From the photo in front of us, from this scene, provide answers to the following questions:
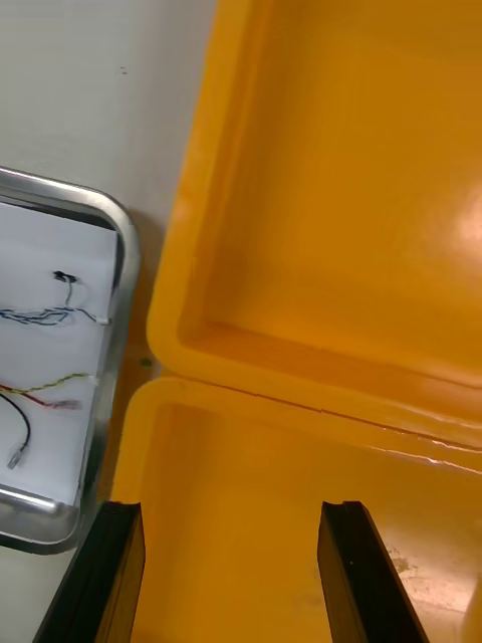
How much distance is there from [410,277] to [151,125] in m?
0.20

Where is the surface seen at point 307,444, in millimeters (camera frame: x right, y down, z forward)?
(55, 90, 288)

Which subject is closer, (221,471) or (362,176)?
(362,176)

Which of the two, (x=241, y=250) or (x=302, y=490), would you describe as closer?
(x=241, y=250)

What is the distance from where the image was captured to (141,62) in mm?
250

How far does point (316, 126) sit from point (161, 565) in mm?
342

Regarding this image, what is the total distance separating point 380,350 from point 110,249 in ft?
0.64

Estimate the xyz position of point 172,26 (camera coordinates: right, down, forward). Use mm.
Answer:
(-38, -184, 245)

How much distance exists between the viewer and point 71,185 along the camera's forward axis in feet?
0.80

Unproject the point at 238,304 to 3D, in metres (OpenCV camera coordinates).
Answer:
(0.004, -0.011, 0.272)

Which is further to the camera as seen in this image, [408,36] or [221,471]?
[221,471]

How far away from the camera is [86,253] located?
0.27 meters

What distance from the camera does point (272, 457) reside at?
0.955ft

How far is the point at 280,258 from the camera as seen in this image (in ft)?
0.87

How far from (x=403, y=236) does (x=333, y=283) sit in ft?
0.18

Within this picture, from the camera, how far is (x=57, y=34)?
250 millimetres

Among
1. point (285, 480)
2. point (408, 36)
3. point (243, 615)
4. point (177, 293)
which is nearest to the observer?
point (177, 293)

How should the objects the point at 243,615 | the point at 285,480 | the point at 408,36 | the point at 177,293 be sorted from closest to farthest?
the point at 177,293
the point at 408,36
the point at 285,480
the point at 243,615

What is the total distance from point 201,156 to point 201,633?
361 millimetres

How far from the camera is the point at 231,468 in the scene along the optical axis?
29.4cm

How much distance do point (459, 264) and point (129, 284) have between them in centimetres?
21.4

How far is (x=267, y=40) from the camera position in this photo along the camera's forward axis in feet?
0.79

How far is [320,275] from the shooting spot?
265 millimetres
